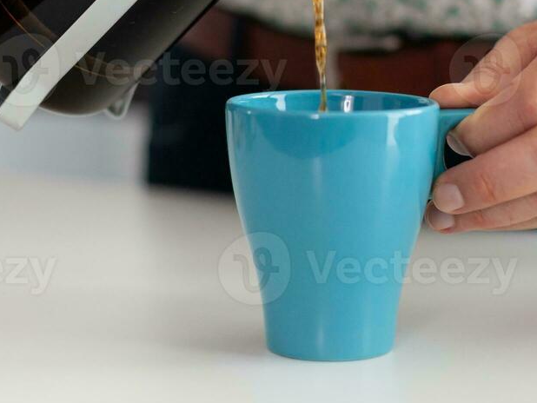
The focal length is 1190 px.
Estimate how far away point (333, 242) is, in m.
0.541
